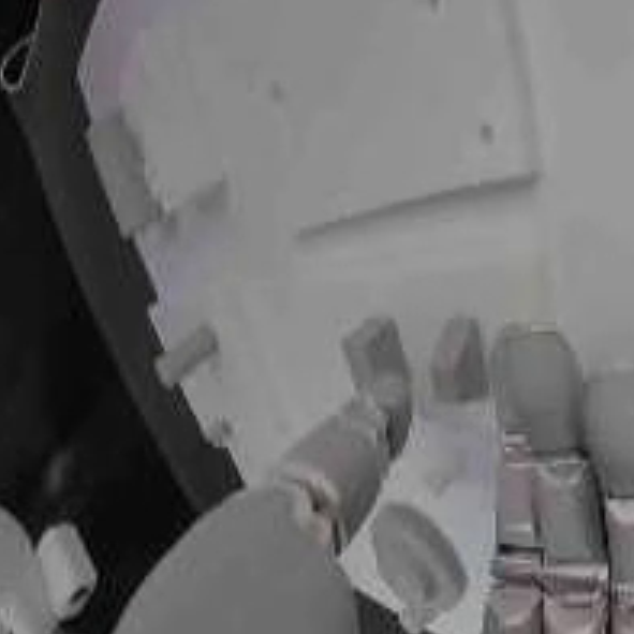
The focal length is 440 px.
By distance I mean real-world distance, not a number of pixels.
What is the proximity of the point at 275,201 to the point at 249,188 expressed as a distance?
0.02 metres

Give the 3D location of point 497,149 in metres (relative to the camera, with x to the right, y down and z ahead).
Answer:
(0.042, -0.036, 0.104)

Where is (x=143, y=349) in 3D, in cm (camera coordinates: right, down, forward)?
(-19.7, 2.0, 49.3)

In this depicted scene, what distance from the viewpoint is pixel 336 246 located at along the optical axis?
173 mm

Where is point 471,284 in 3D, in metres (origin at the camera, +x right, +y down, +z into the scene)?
(0.044, -0.009, 0.122)

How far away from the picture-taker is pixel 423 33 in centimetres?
10.9

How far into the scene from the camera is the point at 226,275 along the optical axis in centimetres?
25.0

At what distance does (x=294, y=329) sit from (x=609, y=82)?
0.527 feet

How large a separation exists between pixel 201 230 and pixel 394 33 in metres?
0.16

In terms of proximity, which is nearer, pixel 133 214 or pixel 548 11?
pixel 548 11

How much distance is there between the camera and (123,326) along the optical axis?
0.52m

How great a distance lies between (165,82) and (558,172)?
172mm

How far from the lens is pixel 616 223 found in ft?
0.30

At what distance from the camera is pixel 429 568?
0.620 feet

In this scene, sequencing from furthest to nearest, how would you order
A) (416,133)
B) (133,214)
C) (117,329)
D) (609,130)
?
(117,329) → (133,214) → (416,133) → (609,130)

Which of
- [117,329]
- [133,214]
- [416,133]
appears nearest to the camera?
[416,133]

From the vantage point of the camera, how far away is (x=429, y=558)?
18.7cm

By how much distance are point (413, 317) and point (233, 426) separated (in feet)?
0.67

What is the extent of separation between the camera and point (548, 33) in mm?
90

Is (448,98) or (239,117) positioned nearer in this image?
(448,98)

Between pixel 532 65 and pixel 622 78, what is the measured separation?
2.2cm

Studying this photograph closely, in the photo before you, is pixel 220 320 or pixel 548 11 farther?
pixel 220 320

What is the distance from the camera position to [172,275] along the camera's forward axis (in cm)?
31.5
